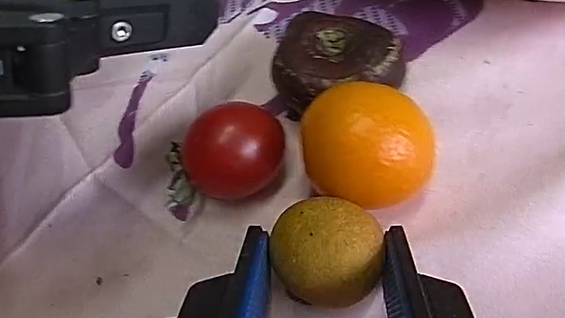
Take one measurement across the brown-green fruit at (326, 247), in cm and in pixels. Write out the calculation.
Actual span ≈ 2.7 cm
Edge pixels: (326, 196), (326, 307)
Span in the image = 307 − 196 = 111 px
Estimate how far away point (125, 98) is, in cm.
18.9
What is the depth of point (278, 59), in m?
0.159
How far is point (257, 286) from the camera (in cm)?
10.0
